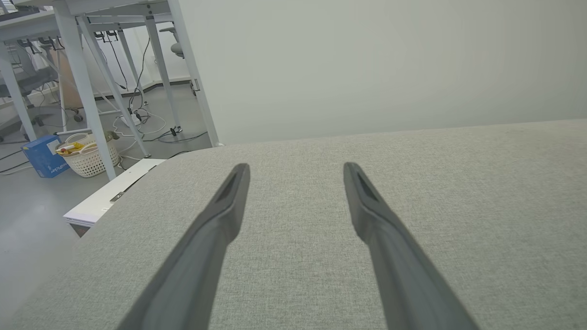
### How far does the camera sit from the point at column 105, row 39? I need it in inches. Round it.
79in from the camera.

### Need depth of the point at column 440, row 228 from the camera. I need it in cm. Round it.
Looks like 25cm.

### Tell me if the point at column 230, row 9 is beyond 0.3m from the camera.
yes

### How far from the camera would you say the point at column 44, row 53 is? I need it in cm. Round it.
Maybe 185cm.

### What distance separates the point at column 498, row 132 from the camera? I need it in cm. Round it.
The depth is 42cm.

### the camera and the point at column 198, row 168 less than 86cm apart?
yes

